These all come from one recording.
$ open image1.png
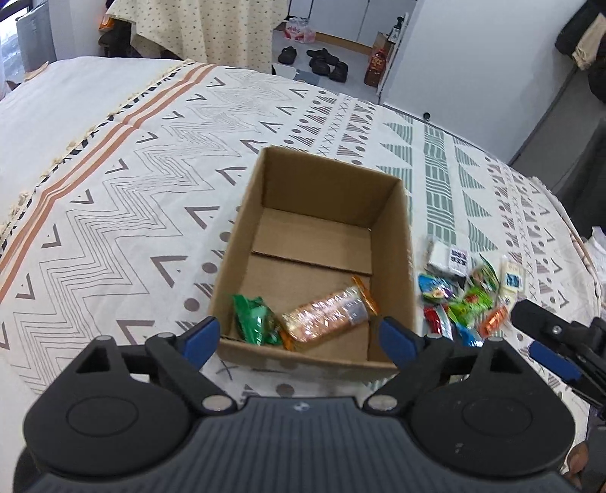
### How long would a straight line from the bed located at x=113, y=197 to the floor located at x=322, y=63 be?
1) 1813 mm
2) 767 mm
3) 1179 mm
1) 1813 mm

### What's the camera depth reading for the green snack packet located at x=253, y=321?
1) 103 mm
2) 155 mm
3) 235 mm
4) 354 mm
3) 235 mm

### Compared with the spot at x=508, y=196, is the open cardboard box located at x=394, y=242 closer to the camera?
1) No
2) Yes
2) Yes

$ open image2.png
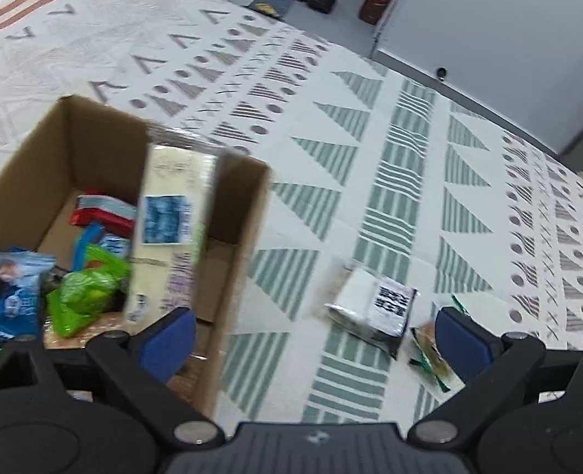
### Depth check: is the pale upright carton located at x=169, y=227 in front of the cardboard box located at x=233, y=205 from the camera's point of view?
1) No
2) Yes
2) Yes

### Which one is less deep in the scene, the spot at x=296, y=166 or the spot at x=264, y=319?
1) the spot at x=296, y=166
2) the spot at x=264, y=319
2) the spot at x=264, y=319

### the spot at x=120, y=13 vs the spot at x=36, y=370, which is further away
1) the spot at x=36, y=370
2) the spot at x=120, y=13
2) the spot at x=120, y=13

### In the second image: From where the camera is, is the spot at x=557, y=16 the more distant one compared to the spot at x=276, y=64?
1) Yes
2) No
1) Yes

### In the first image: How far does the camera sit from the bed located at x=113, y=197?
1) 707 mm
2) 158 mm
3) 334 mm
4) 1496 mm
3) 334 mm

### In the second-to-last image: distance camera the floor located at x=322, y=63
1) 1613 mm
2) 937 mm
1) 1613 mm

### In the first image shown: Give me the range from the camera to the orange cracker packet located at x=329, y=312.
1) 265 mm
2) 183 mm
1) 265 mm

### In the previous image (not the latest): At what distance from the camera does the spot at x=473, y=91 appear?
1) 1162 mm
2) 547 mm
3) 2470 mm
1) 1162 mm

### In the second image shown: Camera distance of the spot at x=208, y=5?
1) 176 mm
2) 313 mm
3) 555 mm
3) 555 mm

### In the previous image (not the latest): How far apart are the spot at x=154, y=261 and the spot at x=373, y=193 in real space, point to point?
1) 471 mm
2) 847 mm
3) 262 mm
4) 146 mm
3) 262 mm

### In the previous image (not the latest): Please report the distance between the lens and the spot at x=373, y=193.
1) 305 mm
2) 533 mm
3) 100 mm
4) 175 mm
1) 305 mm

